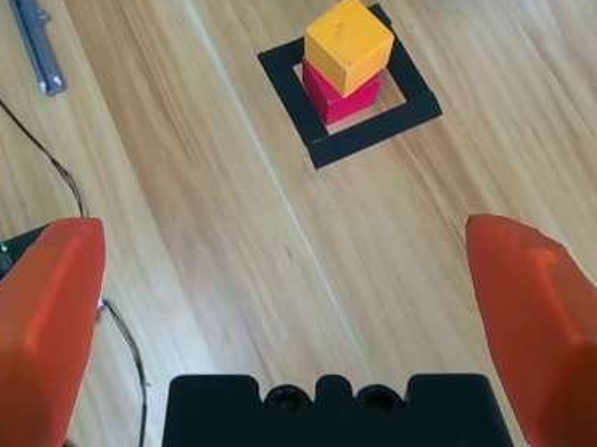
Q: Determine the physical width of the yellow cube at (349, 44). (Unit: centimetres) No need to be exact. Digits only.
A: 5
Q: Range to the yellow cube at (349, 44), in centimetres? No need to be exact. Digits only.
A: 39
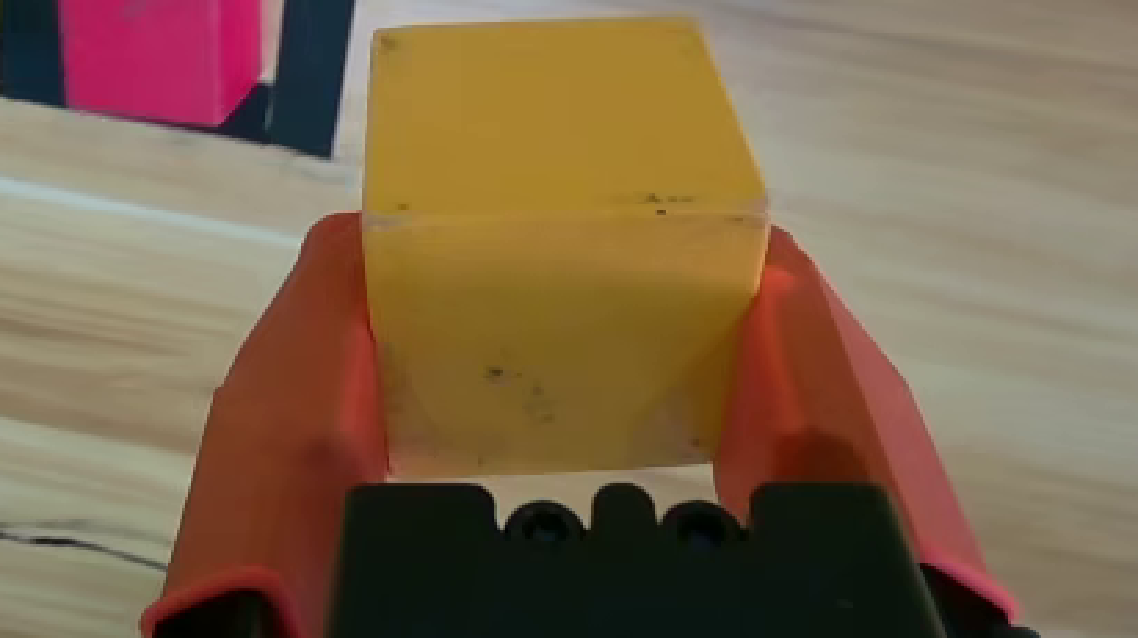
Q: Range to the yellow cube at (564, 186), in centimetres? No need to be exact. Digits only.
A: 11
